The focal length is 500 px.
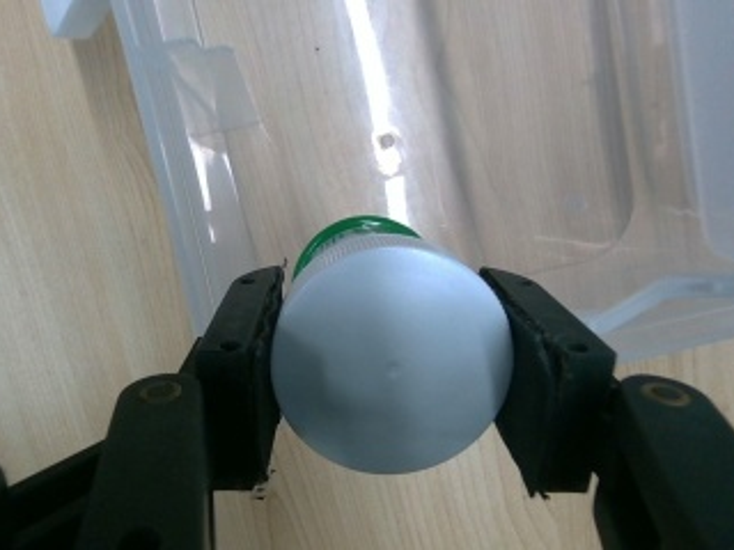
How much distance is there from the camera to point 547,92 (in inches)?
8.86

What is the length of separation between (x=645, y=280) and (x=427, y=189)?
0.372 feet

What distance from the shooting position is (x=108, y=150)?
20.3cm

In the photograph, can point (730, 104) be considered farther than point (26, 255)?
Yes

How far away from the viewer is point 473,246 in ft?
0.750

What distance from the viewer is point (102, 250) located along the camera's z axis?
207mm

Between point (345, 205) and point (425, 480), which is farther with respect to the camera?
point (425, 480)

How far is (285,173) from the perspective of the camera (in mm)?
214

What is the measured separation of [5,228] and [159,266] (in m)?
0.066

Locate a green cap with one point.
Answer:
(340, 230)

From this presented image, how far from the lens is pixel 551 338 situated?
3.01 inches

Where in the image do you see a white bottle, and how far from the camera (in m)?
(391, 358), 0.081 m

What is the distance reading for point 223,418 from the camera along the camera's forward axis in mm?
73

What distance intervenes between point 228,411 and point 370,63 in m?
0.180

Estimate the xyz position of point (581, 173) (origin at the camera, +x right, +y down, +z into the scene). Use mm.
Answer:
(97, -46, 232)

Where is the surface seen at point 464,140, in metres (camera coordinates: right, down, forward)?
(0.043, -0.059, 0.222)

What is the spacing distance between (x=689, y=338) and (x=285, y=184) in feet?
0.673

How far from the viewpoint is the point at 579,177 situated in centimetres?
23.2

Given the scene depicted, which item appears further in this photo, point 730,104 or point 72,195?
point 730,104
